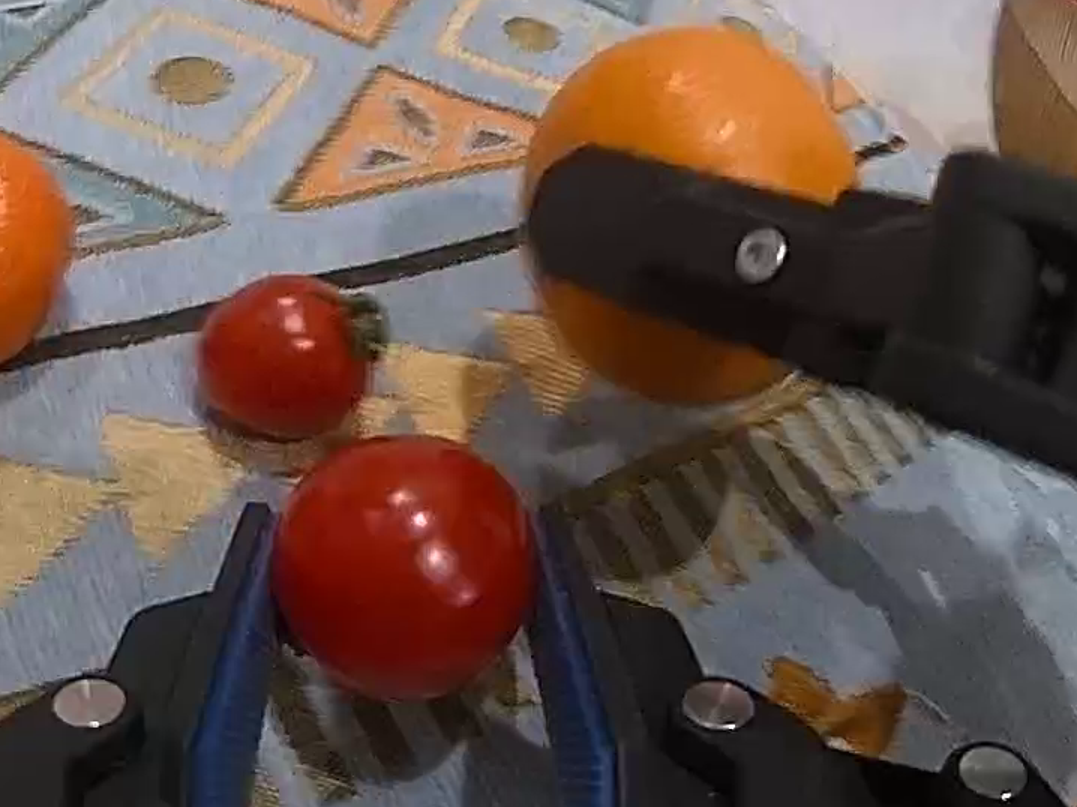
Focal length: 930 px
* **closest to lens, the gold bowl at (1061, 93) or the red tomato at (402, 546):** the red tomato
* **object width the red tomato at (402, 546):** 3 cm
